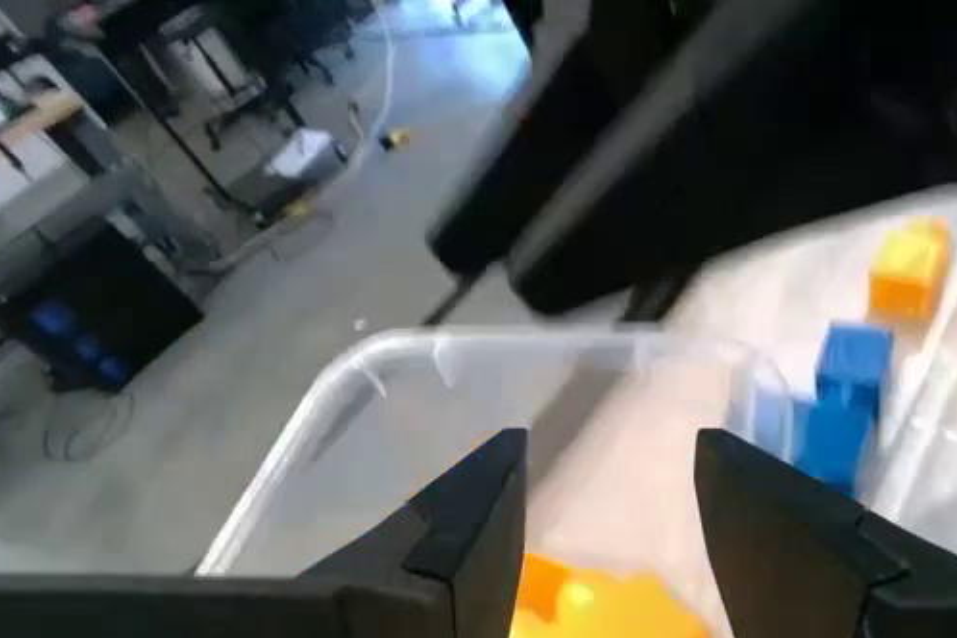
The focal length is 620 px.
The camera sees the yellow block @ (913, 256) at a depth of 349 millimetres.
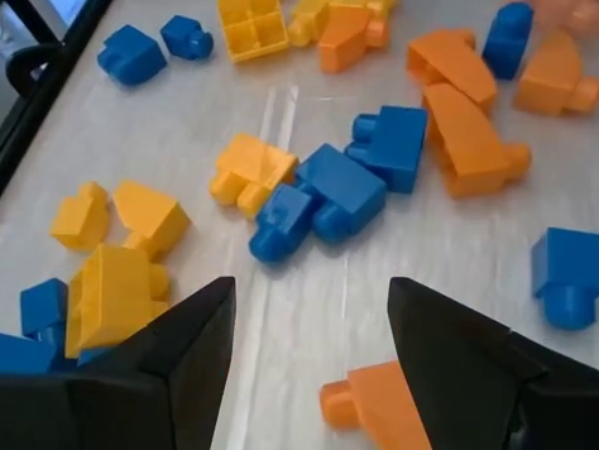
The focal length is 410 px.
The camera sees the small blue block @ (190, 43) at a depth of 452 millimetres.
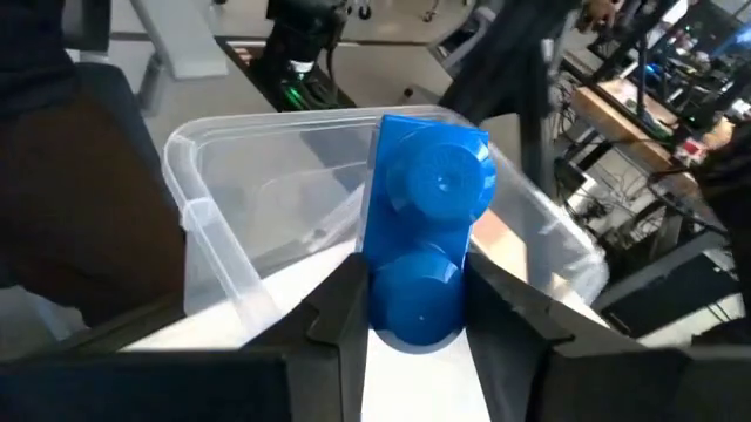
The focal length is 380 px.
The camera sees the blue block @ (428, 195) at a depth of 94 millimetres.
